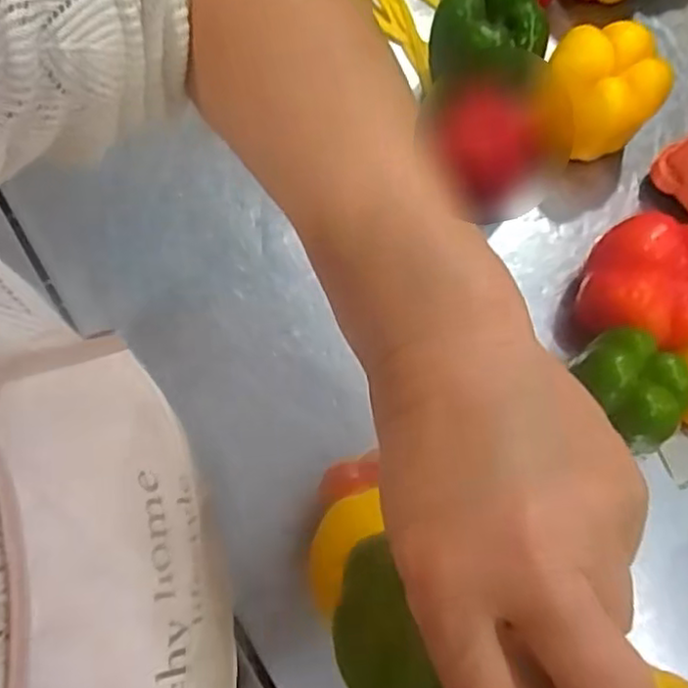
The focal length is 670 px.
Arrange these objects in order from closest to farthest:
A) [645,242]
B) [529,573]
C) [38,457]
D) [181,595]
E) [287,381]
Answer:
[529,573]
[38,457]
[181,595]
[645,242]
[287,381]

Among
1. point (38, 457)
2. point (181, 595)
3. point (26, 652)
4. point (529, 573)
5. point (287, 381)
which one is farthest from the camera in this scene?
point (287, 381)

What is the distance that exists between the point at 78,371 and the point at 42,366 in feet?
0.06

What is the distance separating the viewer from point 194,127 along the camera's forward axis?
1.929 ft

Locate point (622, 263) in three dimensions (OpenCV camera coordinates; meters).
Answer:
(0.202, -0.058, 0.504)

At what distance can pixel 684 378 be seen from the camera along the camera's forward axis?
0.48m

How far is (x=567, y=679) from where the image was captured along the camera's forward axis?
17.0 centimetres

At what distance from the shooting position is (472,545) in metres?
0.18

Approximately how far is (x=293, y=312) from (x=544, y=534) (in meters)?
0.40

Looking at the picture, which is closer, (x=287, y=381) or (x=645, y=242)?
(x=645, y=242)

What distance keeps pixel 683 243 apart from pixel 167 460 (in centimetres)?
40.6

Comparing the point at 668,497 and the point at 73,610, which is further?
the point at 668,497

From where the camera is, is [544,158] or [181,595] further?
[544,158]

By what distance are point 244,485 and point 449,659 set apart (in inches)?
14.05

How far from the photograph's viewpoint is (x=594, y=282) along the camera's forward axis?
1.716ft

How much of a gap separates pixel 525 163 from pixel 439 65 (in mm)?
108

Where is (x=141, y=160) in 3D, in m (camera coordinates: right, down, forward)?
(-0.177, -0.159, 0.577)

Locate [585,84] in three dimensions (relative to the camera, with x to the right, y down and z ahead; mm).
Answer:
(188, -203, 545)

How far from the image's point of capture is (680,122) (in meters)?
0.64

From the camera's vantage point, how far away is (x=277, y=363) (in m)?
0.55

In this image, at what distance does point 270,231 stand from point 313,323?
0.09 metres

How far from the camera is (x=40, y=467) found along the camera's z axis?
22.1 centimetres

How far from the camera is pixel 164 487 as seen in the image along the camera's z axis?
0.27 metres
